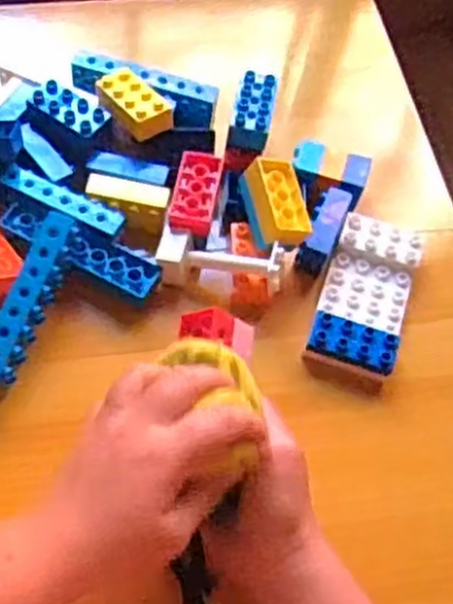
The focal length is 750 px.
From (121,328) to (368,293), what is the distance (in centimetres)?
19.3

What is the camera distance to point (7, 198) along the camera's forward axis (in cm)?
58.2

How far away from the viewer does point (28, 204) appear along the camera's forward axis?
0.57 m

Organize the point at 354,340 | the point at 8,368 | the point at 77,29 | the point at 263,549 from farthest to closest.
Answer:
the point at 77,29 > the point at 354,340 > the point at 8,368 > the point at 263,549

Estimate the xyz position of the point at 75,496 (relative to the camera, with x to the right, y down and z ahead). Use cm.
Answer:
(-7.8, 10.0, 37.3)

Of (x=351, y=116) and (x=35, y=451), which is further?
(x=351, y=116)

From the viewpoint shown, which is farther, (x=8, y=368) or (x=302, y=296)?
(x=302, y=296)

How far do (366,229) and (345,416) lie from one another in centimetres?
15.1

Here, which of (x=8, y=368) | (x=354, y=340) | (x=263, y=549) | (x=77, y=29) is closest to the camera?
(x=263, y=549)

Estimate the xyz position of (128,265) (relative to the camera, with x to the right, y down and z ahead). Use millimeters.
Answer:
(-74, -28, 567)

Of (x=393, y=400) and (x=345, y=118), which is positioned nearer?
(x=393, y=400)

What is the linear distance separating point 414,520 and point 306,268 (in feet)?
0.68

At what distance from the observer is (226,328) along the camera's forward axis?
18.90 inches

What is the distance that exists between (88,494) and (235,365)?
0.418ft

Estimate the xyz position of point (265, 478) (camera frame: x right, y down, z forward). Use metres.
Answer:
(0.023, 0.102, 0.432)

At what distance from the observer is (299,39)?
1659 mm

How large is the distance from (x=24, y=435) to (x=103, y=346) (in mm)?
94

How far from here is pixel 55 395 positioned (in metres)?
0.54

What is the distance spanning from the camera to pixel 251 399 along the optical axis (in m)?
0.44

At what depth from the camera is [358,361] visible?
0.55 m

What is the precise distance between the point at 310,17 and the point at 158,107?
3.573 feet

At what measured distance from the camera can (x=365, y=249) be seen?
0.61 metres

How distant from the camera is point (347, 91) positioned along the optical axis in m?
1.58
